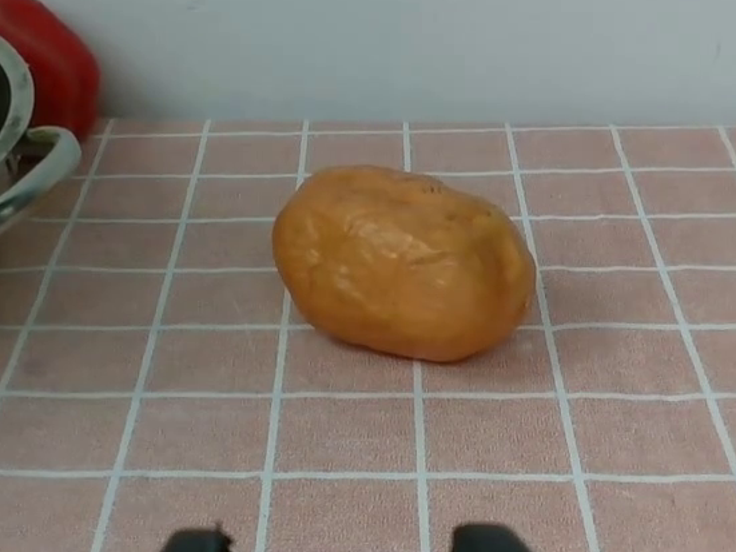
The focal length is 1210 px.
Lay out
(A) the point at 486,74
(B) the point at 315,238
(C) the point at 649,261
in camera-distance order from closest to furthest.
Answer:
(B) the point at 315,238
(C) the point at 649,261
(A) the point at 486,74

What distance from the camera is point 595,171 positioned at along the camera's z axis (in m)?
0.55

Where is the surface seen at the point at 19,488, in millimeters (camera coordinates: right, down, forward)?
(-109, 66, 372)

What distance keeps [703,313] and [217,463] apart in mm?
189

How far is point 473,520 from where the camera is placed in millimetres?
361

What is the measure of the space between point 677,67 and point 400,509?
1.036 ft

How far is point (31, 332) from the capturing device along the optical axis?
443 mm

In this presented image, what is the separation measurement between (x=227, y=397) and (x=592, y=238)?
0.17 metres

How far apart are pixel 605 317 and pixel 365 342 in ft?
0.30

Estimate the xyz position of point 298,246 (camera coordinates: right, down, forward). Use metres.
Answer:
(-0.024, -0.010, 0.424)

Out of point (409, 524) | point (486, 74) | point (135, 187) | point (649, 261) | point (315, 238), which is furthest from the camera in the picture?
point (486, 74)

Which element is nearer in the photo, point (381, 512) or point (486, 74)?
point (381, 512)

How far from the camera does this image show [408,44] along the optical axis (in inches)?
23.34

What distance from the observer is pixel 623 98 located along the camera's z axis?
0.60 m

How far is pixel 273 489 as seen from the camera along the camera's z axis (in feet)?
1.22

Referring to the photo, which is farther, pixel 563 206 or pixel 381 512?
pixel 563 206

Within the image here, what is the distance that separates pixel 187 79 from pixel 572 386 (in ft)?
0.94

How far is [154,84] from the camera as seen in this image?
0.61 m

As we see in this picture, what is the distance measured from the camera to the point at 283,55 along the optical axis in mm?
599

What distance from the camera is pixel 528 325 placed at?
445mm

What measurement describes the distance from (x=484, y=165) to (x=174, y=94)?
0.17 m

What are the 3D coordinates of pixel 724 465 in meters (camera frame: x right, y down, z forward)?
(0.110, 0.059, 0.381)

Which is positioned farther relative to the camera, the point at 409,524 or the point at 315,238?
the point at 315,238
